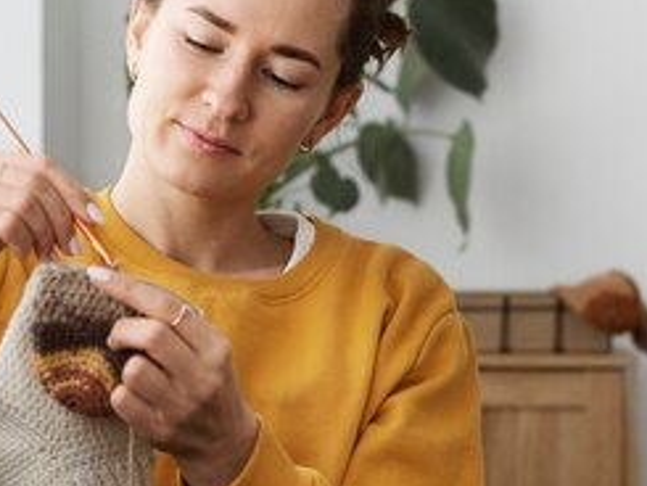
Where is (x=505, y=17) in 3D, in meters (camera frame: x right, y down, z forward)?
(0.30, -0.37, 3.78)

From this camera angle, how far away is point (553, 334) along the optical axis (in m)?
3.42

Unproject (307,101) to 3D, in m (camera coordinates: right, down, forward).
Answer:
(-0.01, -0.11, 1.78)

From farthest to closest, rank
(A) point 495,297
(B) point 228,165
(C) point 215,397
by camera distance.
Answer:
1. (A) point 495,297
2. (B) point 228,165
3. (C) point 215,397

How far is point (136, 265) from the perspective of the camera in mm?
1802

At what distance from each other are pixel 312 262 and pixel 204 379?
1.44 ft

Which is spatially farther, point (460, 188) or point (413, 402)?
point (460, 188)

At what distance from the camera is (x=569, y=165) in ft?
12.4

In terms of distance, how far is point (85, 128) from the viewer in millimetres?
3802

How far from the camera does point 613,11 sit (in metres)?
3.77

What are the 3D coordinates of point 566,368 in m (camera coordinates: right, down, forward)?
(0.36, 0.19, 3.38)

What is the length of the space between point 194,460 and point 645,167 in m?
2.36

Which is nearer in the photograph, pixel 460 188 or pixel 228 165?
pixel 228 165

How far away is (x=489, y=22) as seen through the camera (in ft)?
12.0

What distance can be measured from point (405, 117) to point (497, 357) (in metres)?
0.52

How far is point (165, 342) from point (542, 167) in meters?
2.40

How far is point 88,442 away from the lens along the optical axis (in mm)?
1507

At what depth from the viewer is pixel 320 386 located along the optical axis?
1787mm

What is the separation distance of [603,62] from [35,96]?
3.21 ft

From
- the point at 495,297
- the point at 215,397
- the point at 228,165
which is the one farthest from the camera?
the point at 495,297

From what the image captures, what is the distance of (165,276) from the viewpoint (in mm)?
1806

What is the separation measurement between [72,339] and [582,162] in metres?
2.40

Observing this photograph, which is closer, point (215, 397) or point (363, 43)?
point (215, 397)
